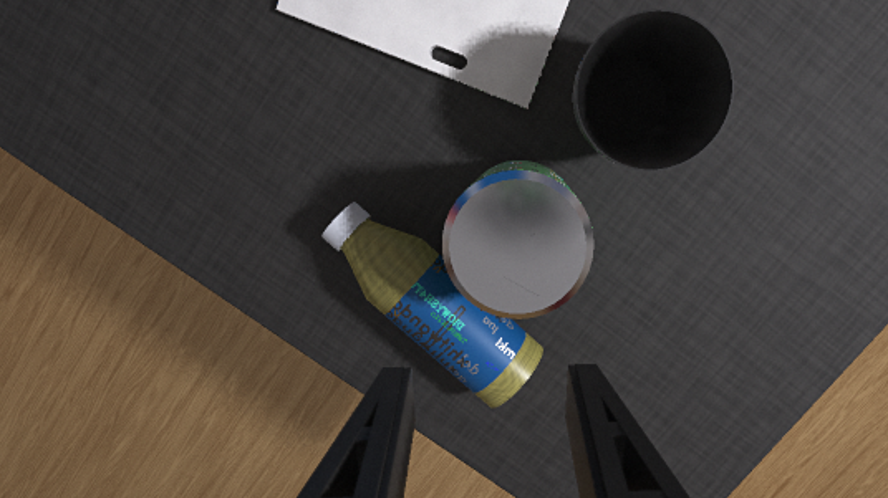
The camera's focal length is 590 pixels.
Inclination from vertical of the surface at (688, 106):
11°
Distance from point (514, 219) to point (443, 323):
10.2 centimetres
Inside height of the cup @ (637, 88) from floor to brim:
8.5 centimetres
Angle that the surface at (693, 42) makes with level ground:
86°
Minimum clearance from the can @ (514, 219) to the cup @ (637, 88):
2.3 centimetres
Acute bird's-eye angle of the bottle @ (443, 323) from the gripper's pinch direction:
43°
